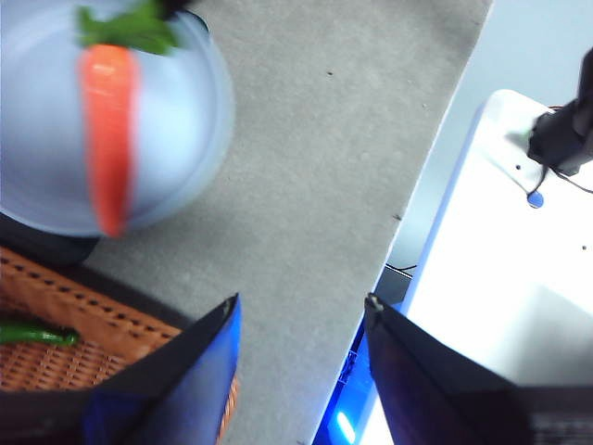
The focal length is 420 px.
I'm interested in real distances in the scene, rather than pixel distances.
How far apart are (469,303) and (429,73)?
0.780 ft

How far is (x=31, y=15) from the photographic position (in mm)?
321

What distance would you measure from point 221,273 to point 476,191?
0.260 meters

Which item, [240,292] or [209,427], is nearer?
[209,427]

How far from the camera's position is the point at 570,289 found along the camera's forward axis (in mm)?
412

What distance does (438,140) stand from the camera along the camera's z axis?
43.1 centimetres

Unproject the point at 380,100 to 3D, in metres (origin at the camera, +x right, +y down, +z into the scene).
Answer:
(0.078, -0.124, 0.427)

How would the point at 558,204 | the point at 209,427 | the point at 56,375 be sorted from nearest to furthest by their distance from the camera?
the point at 209,427 < the point at 56,375 < the point at 558,204

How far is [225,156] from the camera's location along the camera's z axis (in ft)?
1.268

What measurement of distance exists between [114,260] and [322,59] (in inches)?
10.79

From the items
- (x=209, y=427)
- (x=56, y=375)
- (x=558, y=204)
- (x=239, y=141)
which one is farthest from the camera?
(x=558, y=204)

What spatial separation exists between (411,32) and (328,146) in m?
0.162

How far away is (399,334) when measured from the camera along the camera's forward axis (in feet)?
0.332

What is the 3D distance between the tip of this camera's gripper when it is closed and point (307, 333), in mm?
247

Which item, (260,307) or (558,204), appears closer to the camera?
(260,307)

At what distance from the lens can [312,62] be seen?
423 millimetres

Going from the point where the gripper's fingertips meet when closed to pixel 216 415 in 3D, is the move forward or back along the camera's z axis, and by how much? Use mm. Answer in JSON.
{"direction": "back", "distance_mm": 28}

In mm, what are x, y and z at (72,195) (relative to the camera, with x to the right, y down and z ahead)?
(-183, -22, 335)

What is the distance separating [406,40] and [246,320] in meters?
0.329

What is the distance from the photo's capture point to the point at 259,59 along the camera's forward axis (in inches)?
16.32

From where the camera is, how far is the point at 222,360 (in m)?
0.107

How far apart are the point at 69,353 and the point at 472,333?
34.3cm

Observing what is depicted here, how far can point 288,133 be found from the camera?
15.85 inches

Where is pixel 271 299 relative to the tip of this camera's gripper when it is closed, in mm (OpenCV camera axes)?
(-29, 41, 238)

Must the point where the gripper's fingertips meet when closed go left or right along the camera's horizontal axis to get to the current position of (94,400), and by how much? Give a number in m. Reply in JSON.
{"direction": "left", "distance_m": 0.027}

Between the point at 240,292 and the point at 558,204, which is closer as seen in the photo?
the point at 240,292

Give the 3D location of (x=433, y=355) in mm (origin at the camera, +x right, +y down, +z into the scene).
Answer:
(28, 28, 91)
